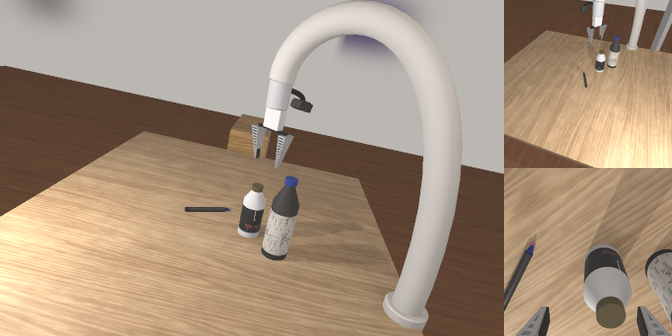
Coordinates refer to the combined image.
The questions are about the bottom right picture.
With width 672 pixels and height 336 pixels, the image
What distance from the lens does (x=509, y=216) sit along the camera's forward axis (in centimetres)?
32.8

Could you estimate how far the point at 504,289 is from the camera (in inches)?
14.61

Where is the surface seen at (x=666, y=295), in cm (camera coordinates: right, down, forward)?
(9.3, 5.1, 25.9)

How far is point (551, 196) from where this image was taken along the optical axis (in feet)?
1.04

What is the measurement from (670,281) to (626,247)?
97 mm

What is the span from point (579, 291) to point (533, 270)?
0.08 metres

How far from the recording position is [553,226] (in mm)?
333

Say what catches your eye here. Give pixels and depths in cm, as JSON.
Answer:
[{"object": "marker", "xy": [516, 278], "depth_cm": 34.9}, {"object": "bottle", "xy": [606, 285], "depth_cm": 24.0}]

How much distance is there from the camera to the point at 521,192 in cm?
31.6

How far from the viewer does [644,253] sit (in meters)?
0.35

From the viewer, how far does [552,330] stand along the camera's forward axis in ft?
1.31

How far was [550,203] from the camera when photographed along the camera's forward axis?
1.053 ft

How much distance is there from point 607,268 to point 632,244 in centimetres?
10.0

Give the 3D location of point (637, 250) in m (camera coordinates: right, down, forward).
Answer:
(0.078, -0.002, 0.346)
